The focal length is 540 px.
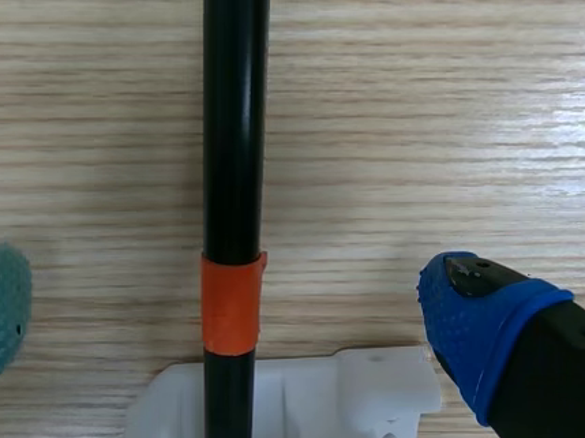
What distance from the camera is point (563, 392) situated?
79 millimetres

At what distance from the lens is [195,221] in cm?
13.3

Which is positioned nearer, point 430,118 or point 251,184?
point 251,184

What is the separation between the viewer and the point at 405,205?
0.137 meters

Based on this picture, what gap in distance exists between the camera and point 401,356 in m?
0.150

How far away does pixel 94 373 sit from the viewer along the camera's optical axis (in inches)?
5.95

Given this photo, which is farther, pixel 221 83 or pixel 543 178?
pixel 543 178

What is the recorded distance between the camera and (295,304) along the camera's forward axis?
0.147 m

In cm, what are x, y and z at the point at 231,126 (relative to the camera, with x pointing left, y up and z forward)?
(1.1, 1.6, 9.6)

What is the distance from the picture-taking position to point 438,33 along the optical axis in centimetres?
12.0

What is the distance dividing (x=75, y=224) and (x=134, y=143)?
2.6 cm

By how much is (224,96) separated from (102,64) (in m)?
0.039

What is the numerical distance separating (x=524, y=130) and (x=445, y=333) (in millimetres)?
57

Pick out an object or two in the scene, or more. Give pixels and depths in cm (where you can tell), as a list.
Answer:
- rod (235, 104): 9.4 cm
- white holder (375, 431): 14.2 cm
- orange band (233, 302)

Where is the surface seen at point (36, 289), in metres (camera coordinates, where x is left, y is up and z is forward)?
(0.068, -0.019, 0.137)

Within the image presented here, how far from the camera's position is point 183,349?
0.150 metres

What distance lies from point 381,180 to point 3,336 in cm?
9.1

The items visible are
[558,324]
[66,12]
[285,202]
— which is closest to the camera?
[558,324]
